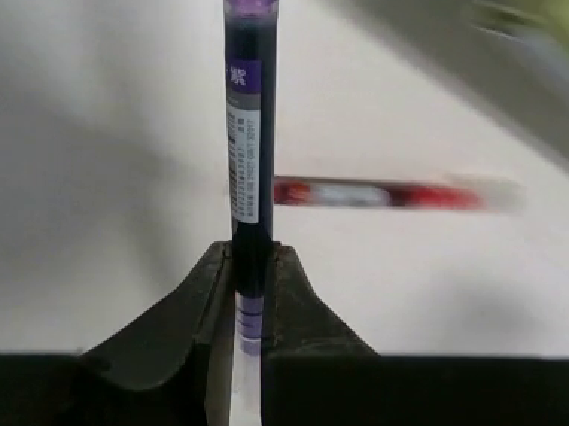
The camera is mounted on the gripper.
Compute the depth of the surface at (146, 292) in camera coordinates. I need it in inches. 8.5
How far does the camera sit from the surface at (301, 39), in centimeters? 18.3
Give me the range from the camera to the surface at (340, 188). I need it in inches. 8.7
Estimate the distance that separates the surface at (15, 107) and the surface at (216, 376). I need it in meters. 0.112
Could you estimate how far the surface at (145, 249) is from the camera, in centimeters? 20.5
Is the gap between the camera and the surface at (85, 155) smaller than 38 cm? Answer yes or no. Yes.
